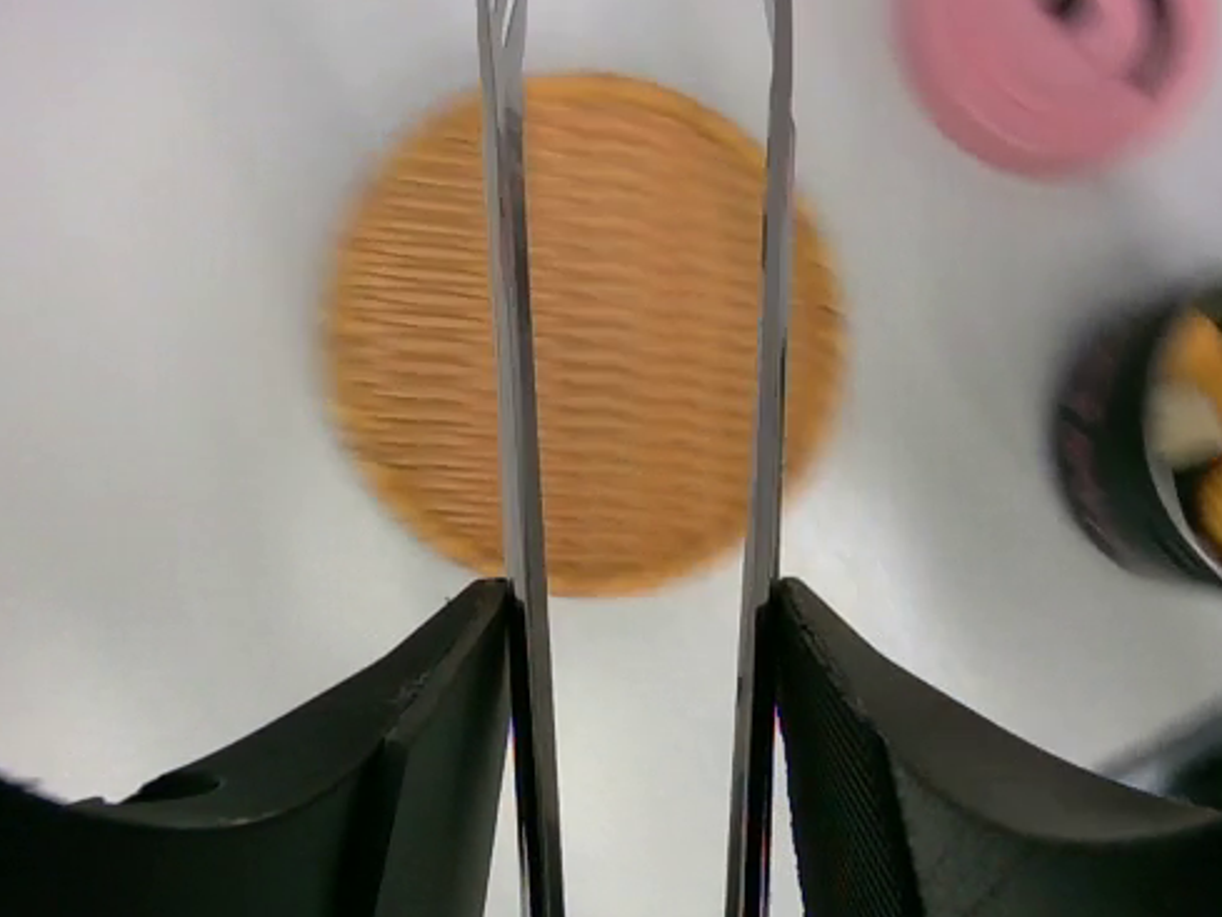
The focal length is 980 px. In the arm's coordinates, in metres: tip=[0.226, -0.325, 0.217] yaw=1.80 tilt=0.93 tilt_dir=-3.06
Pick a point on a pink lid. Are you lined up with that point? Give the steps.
Pink lid: at (1058, 16)
Where the gripper would land if lowered straight down: (541, 562)
Offset right in the image ≈ 0.196 m
Offset up in the image ≈ 0.206 m
Image right, in the arm's axes = (cos(yaw), sin(yaw)) = (cos(1.80), sin(1.80)) = (-0.227, 0.974)
Image up, in the arm's axes = (-sin(yaw), cos(yaw)) = (-0.974, -0.227)
Move = offset right · image right + offset up · image up = 0.196 · (-0.227, 0.974) + 0.206 · (-0.974, -0.227) = (-0.245, 0.144) m
Target = tip + move = (0.226, -0.325) + (-0.245, 0.144) = (-0.019, -0.181) m
Length of the move = √((-0.245)² + 0.144²) = 0.284 m
Lined up (within 0.02 m)? 0.284 ≥ 0.02, so no
